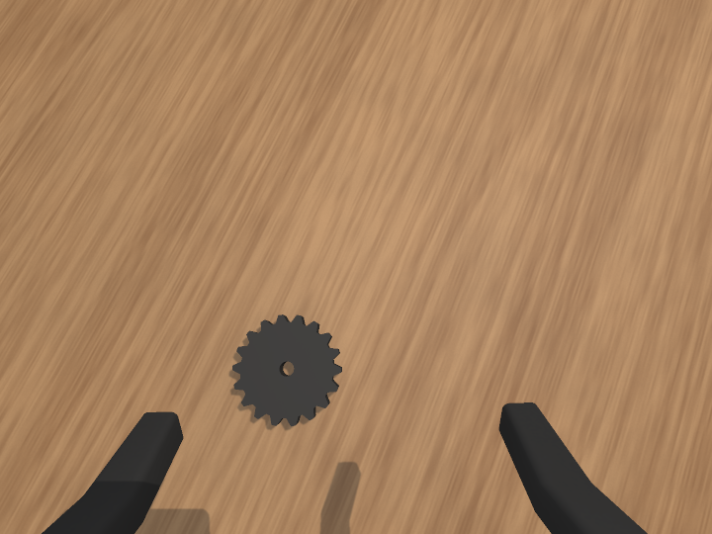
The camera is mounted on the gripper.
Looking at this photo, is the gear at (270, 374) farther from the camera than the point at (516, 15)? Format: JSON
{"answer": false}
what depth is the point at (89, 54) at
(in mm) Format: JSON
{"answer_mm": 251}
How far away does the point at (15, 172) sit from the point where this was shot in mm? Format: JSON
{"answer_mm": 235}
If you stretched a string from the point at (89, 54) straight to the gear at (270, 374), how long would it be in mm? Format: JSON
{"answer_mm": 228}
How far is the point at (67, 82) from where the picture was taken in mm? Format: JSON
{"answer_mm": 247}
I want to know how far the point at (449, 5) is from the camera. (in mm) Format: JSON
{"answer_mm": 254}
